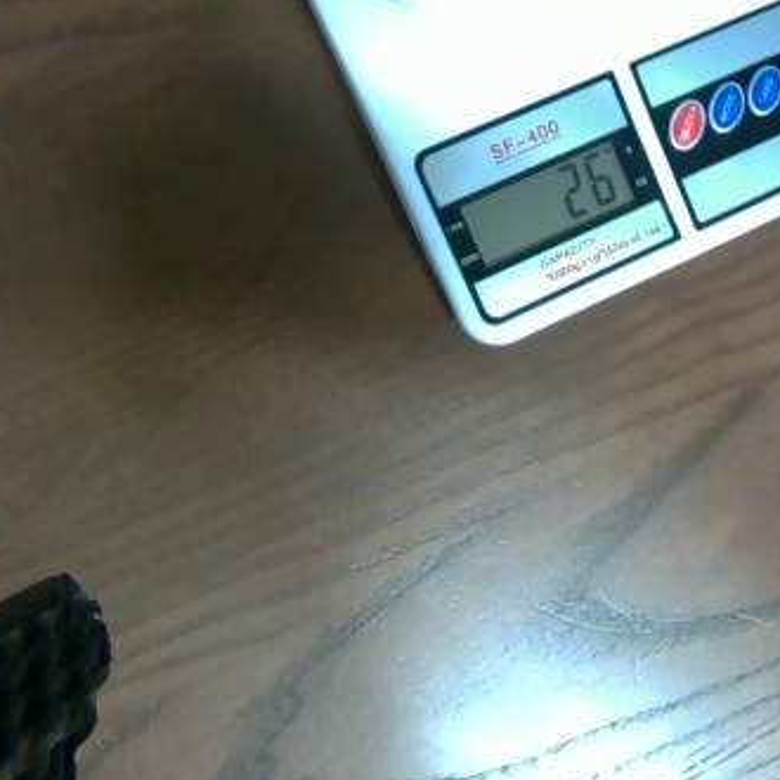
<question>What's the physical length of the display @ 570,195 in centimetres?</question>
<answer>5.1</answer>
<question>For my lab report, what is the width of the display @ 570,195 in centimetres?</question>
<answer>2.0</answer>
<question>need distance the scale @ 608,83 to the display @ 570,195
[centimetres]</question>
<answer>3.6</answer>
